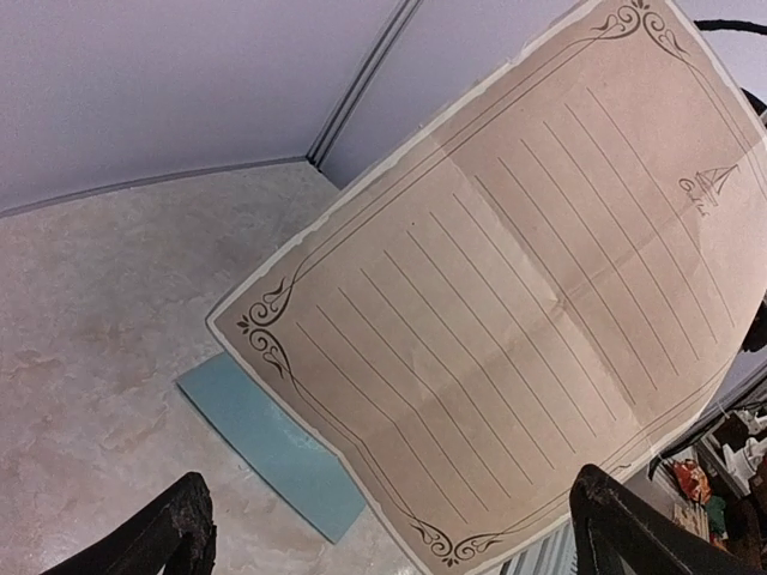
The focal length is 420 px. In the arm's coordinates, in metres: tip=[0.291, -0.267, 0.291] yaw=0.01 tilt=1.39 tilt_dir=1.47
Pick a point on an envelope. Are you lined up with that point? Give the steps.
Envelope: pixel (270, 443)
Where the gripper would land if lowered straight down: below the image
Gap right in the image ≈ 0.034 m
Gap up in the image ≈ 0.169 m
Image right, in the arm's axes = (cos(yaw), sin(yaw)) = (cos(0.01), sin(0.01)) = (1.000, 0.010)
Image up, in the arm's axes = (-sin(yaw), cos(yaw)) = (-0.010, 1.000)
Move = gap right × image right + gap up × image up = 0.034 × (1.000, 0.010) + 0.169 × (-0.010, 1.000) = (0.032, 0.169) m
Target = tip + move = (0.291, -0.267) + (0.032, 0.169) = (0.323, -0.098) m
Distance to move = √(0.032² + 0.169²) = 0.172 m
Lined up (within 0.02 m)? 0.172 ≥ 0.02, so no
